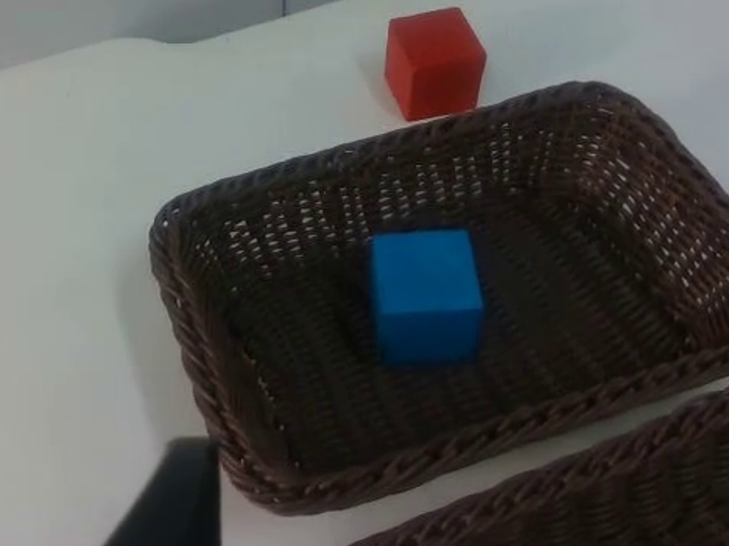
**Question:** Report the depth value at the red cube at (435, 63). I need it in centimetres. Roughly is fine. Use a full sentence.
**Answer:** The distance from the camera to the red cube at (435, 63) is 60 centimetres.

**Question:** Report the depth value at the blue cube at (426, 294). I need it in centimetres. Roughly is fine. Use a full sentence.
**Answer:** The distance from the camera to the blue cube at (426, 294) is 47 centimetres.

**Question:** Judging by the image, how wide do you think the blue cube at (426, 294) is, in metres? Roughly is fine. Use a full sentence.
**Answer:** To fit around the blue cube at (426, 294), the fingers should spread 0.05 metres.

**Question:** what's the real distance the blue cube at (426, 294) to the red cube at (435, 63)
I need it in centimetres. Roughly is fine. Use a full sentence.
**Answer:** The blue cube at (426, 294) and the red cube at (435, 63) are 19 centimetres apart.

